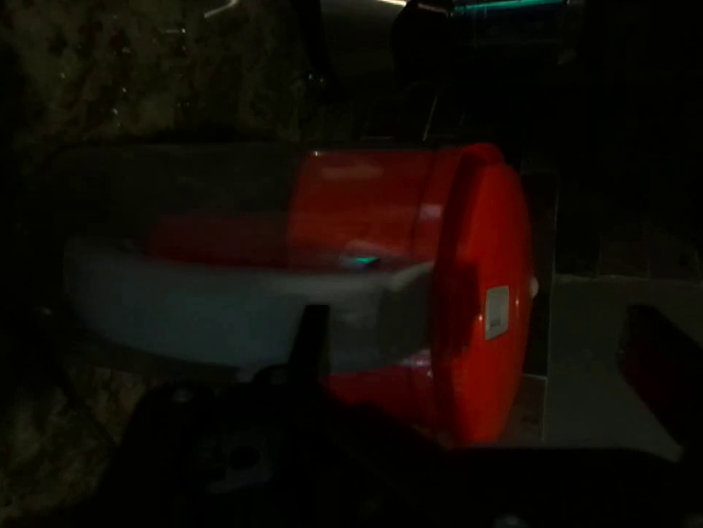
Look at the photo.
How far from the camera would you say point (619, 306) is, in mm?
Roughly 549 mm.
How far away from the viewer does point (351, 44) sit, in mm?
Roughly 603 mm.
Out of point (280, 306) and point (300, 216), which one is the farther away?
Point (300, 216).
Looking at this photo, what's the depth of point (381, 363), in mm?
Roughly 187 mm.
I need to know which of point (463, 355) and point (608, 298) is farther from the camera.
Point (608, 298).
